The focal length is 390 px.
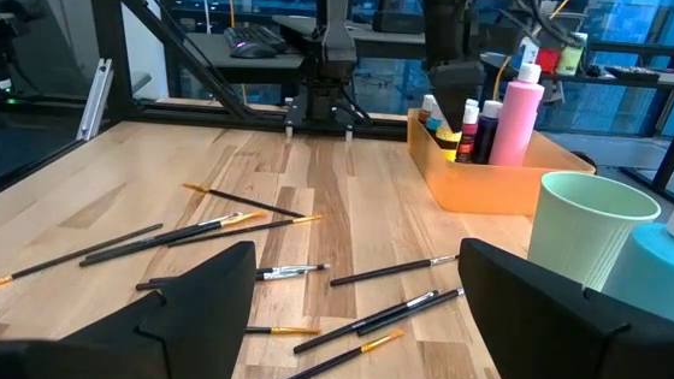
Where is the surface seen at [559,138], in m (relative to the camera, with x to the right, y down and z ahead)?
(1.966, -0.449, 3.484)

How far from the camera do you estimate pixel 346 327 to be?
0.300m

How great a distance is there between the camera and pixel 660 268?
17.9cm

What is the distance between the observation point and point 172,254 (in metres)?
0.365

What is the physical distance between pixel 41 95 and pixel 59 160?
0.311 m

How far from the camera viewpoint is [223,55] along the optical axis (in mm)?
1044

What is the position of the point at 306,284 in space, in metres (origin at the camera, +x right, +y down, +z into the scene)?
(-0.027, 0.084, 0.344)

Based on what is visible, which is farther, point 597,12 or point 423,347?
point 597,12

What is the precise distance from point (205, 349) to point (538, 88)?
1.970ft

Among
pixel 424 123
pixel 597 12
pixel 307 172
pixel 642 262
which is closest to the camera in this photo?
pixel 642 262

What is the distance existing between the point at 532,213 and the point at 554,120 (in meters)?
3.542

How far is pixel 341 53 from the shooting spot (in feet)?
2.127

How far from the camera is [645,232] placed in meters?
0.197

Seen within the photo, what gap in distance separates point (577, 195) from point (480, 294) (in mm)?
310

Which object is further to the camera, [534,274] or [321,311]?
[321,311]

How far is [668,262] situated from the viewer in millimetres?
176

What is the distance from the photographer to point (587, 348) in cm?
6.3

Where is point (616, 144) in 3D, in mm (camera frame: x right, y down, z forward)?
(2471, -394, 3475)

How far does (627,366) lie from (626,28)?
14.257ft

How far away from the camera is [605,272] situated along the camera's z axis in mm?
305

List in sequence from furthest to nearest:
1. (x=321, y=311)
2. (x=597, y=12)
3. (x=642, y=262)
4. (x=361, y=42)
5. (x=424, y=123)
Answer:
(x=597, y=12) > (x=361, y=42) > (x=424, y=123) > (x=321, y=311) > (x=642, y=262)

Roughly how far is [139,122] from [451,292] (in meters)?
0.626

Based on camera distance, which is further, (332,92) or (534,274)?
(332,92)
